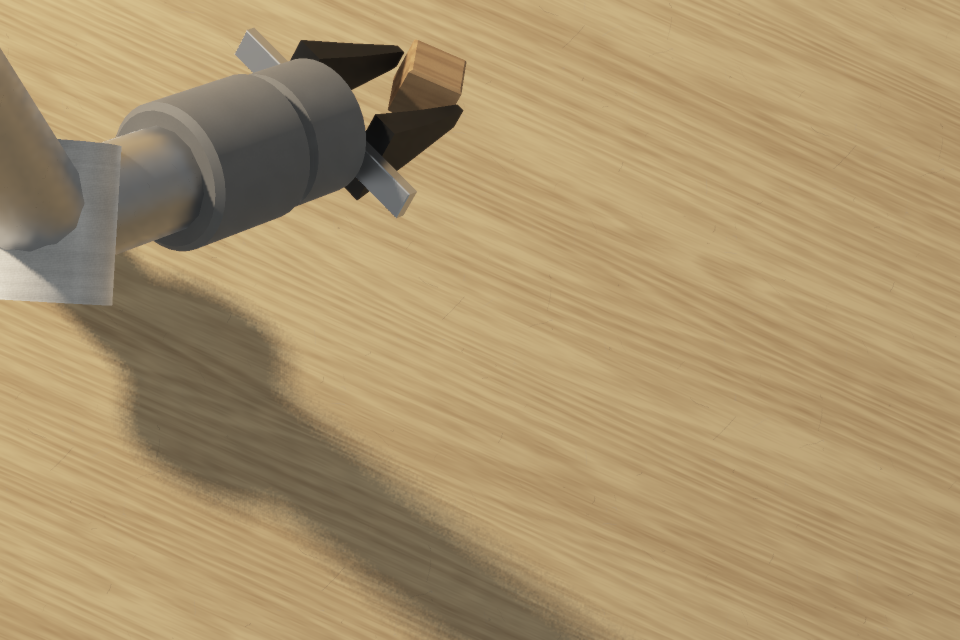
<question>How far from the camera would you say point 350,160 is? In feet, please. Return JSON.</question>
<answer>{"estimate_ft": 4.4}</answer>
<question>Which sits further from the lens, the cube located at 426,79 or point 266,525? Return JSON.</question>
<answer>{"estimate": "point 266,525"}</answer>
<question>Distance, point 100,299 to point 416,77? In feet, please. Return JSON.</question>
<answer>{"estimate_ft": 0.8}</answer>
